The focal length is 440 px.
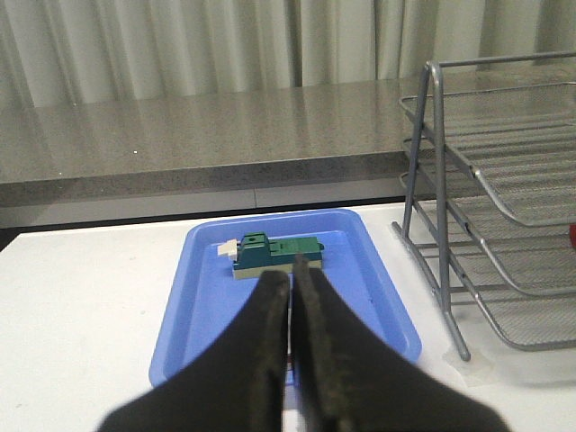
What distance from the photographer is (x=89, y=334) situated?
1.693 feet

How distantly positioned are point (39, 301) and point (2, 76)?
92.2 centimetres

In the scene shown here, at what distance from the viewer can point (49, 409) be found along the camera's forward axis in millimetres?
423

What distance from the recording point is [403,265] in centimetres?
59.1

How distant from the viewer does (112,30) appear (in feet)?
3.905

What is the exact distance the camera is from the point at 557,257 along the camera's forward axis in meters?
0.549

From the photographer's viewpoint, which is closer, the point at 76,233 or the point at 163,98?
the point at 76,233

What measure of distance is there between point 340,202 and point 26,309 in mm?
487

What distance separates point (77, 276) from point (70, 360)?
172 millimetres

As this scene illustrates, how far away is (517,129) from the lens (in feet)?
1.893

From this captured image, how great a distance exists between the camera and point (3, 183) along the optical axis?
725 millimetres

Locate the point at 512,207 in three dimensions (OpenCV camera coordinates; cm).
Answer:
(19.1, 1.0, 38.0)

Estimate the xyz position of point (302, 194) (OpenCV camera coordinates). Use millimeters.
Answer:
(24, -2, 756)

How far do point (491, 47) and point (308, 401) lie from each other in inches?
55.36

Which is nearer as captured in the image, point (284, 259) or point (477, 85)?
point (284, 259)

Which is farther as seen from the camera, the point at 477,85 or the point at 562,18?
the point at 562,18

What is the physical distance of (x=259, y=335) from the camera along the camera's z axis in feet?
0.272

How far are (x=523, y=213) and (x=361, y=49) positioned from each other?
94.0 cm

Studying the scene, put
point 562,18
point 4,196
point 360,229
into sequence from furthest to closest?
1. point 562,18
2. point 4,196
3. point 360,229

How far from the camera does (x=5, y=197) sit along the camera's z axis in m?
0.735

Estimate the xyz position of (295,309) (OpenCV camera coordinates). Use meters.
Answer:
(0.002, 0.028, 0.109)

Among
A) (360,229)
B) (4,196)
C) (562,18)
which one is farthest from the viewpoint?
(562,18)

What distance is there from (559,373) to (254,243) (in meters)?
0.354
